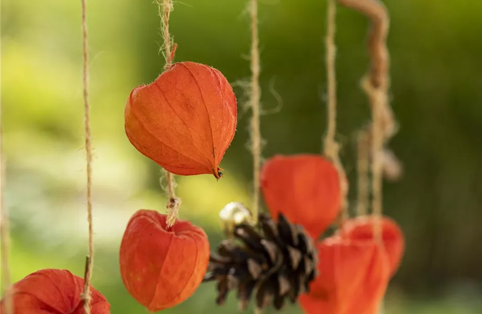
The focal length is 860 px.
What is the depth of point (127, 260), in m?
0.348
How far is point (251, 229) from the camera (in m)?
0.416
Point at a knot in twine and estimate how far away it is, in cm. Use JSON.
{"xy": [172, 211], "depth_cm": 34.5}
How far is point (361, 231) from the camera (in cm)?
48.0
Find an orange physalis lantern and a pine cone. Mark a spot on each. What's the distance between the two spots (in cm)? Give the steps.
Orange physalis lantern: pixel (183, 119), depth ≈ 33.0 cm
Pine cone: pixel (264, 264), depth ≈ 41.8 cm
Difference in the image plane ≈ 7.4 cm
Depth difference = 41.8 - 33.0 = 8.8 cm
Total distance = √(difference in the image plane² + depth difference²) = √(7.4² + 8.8²) = 11.5 cm
